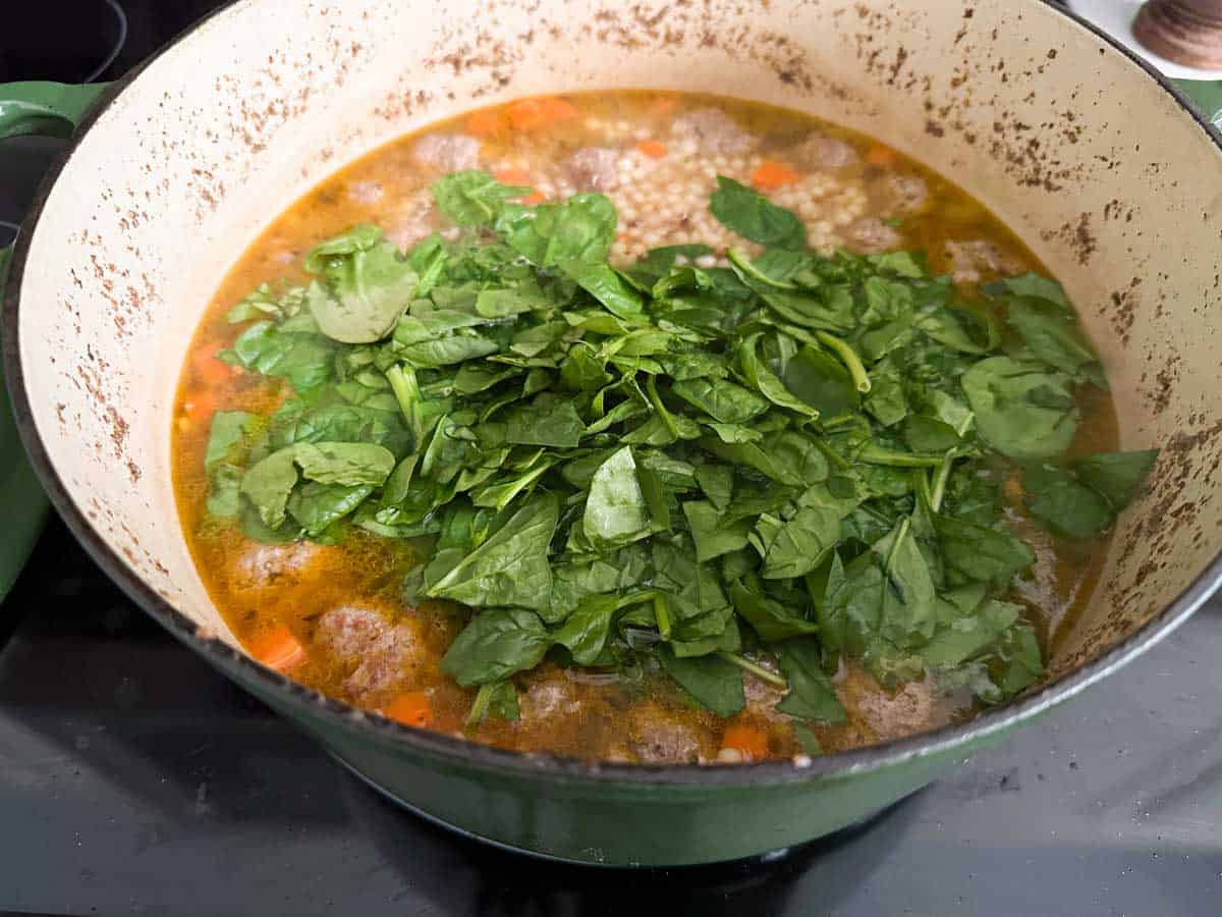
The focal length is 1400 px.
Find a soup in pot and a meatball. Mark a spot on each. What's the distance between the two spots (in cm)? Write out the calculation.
Soup in pot: at (649, 436), depth ≈ 35.0 cm
Meatball: at (275, 569), depth ≈ 35.7 cm
Offset across the image ≈ 10.1 cm
Depth offset = 35.7 − 35.0 = 0.7 cm
Total distance = √(offset across the image² + depth offset²) = √(10.1² + 0.7²) = 10.1 cm
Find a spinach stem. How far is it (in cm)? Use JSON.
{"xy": [897, 457], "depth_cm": 36.0}
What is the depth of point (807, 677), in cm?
33.2
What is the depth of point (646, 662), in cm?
33.8
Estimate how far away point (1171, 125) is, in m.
0.37
